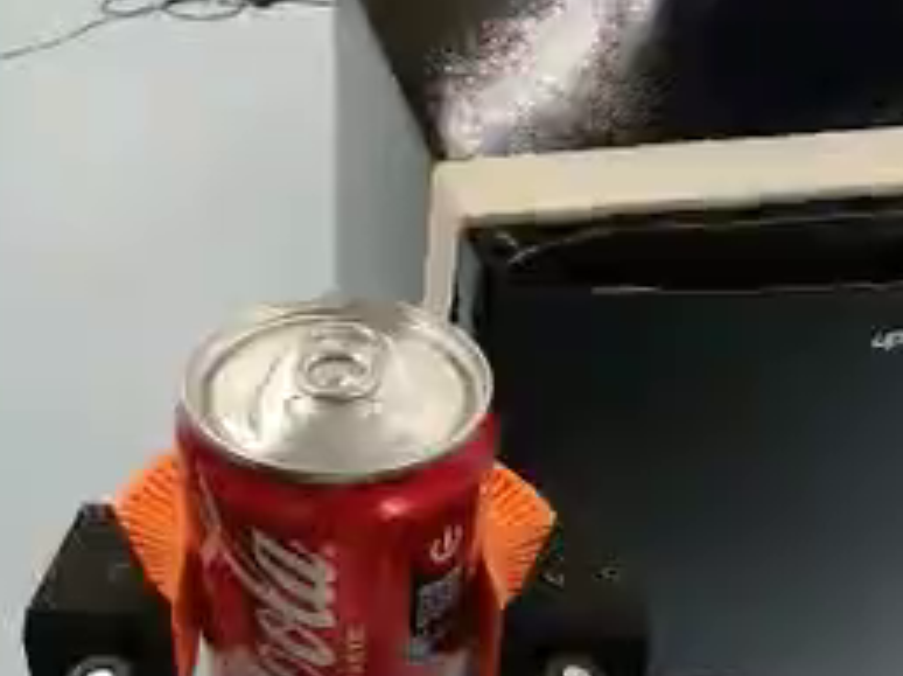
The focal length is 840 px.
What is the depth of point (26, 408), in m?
1.366
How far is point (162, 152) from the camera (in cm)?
202.0
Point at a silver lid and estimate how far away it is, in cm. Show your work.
Position in the image: (323, 390)
Edges: (183, 392), (488, 392)
Size in pixels = 488 - 183 = 305 px
Actual size ≈ 5.2 cm
Depth = focal length · actual size / size in pixels = 840 · 5.2 / 305 = 14.3 cm
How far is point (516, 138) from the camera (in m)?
0.433
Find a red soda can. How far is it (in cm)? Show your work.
Position in the image: (306, 632)
Edges: (197, 570), (474, 570)
Size in pixels = 474 - 197 = 277 px
Actual size ≈ 4.8 cm
Depth = focal length · actual size / size in pixels = 840 · 4.8 / 277 = 14.6 cm
